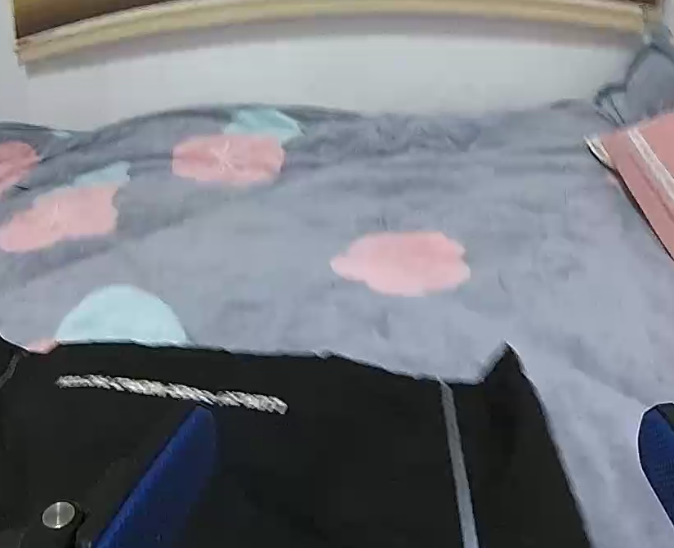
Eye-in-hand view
Point to a grey quilt, then give the depth in inches. If it isn't there, say 'null'.

x=311, y=208, 28.2 inches

